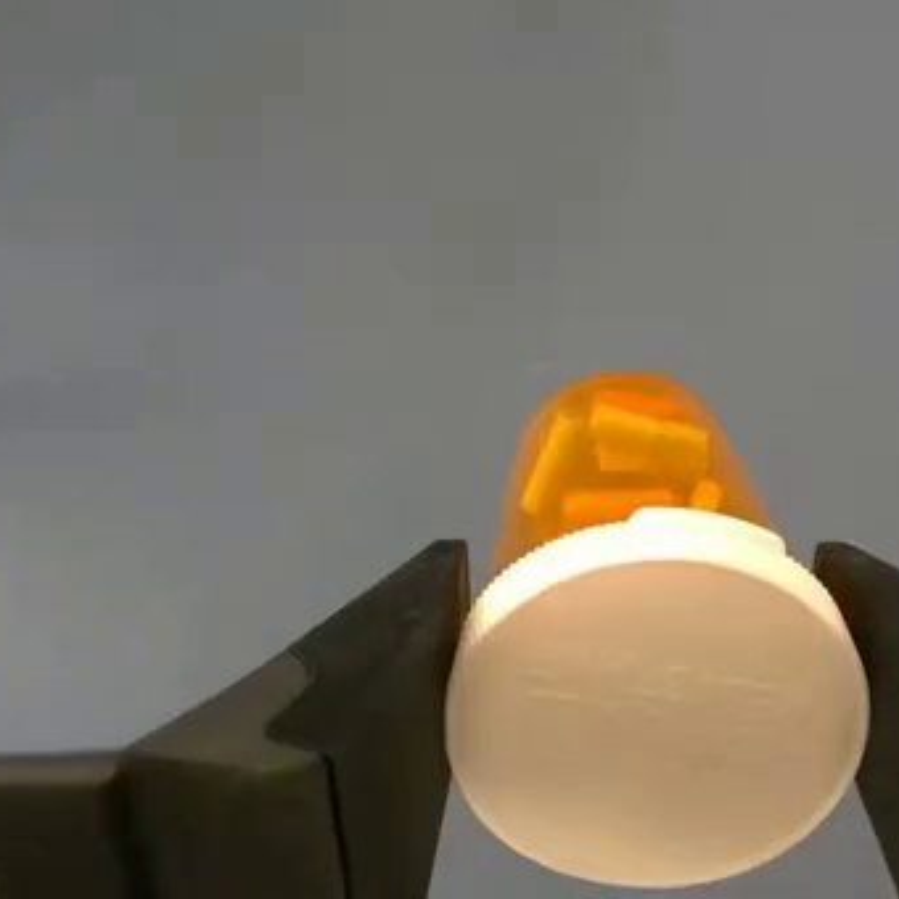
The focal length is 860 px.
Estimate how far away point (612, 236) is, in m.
0.255
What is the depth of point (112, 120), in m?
0.267
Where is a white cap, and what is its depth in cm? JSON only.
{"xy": [657, 675], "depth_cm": 8.6}
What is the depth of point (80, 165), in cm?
26.6
